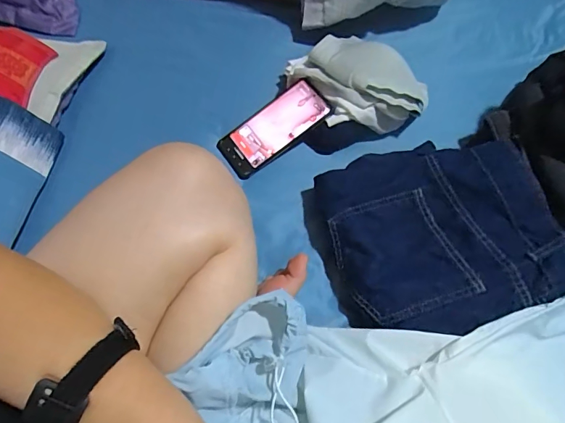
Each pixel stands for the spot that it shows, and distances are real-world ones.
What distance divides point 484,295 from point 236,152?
378 millimetres

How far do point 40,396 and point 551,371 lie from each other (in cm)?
47.6

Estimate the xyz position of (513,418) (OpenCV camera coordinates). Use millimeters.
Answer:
(224, 202, 406)

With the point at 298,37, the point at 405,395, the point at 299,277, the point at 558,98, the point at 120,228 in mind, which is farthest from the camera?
the point at 298,37

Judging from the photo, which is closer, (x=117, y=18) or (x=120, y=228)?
(x=120, y=228)

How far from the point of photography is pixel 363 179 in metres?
0.53

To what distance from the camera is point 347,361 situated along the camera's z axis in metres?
0.43

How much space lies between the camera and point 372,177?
1.755 feet

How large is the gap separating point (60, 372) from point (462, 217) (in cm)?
44.5

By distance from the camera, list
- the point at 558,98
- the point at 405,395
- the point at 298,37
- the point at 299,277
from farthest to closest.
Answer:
the point at 298,37 > the point at 558,98 > the point at 299,277 > the point at 405,395

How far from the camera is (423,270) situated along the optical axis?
0.48 meters

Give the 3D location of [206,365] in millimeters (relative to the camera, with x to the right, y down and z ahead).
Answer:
(-60, 122, 320)

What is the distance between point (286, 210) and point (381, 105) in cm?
20.3

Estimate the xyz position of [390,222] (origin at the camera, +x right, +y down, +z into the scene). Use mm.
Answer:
(132, 14, 507)

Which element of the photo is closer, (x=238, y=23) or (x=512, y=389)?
(x=512, y=389)

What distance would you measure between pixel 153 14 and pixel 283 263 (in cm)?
54.2

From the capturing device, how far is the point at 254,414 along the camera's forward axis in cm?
38.0

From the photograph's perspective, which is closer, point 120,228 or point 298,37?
point 120,228

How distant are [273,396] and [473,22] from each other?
763 millimetres

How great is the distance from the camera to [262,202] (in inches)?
22.75

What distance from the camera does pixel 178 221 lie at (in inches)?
13.59

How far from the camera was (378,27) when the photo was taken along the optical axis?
73.5 cm

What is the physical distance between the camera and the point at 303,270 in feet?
1.55
